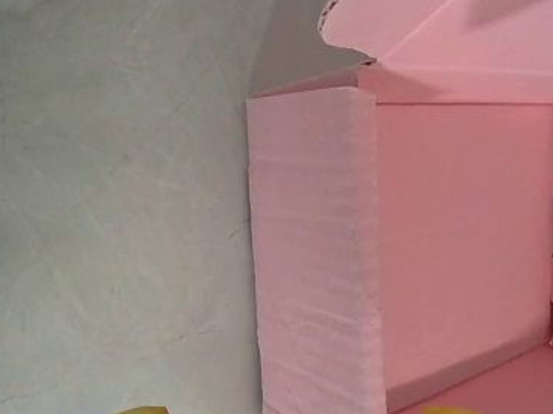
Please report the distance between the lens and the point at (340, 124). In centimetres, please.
Close to 11.7 centimetres.

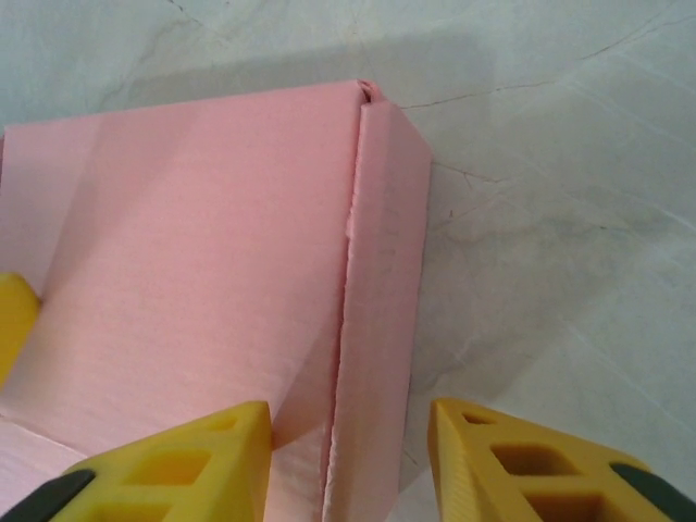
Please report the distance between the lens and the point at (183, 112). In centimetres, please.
Close to 11.1 centimetres.

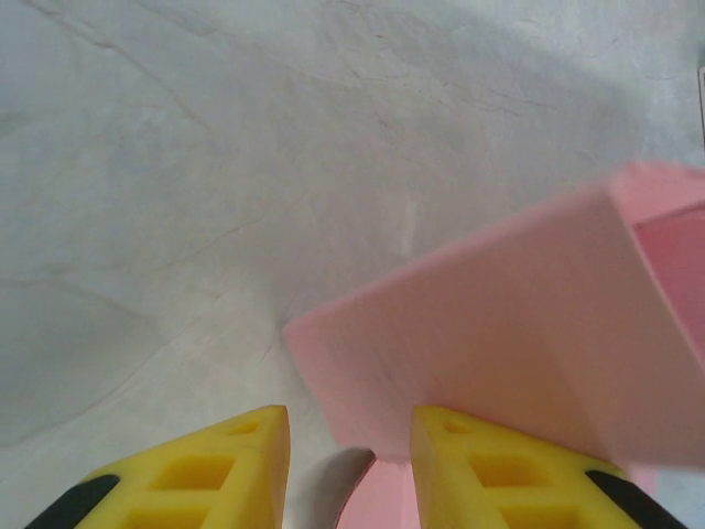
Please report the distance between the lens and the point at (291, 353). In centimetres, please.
Close to 13.3 centimetres.

